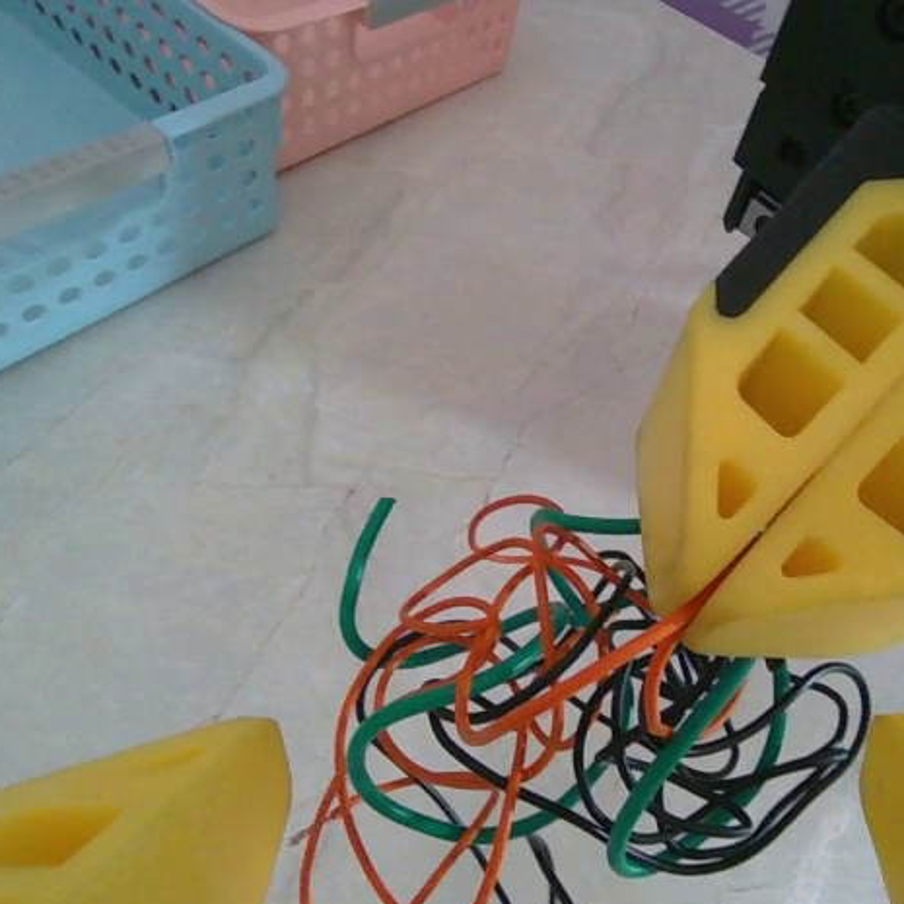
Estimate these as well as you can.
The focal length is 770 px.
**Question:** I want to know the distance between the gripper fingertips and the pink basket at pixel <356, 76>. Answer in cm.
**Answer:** Looks like 38.5 centimetres.

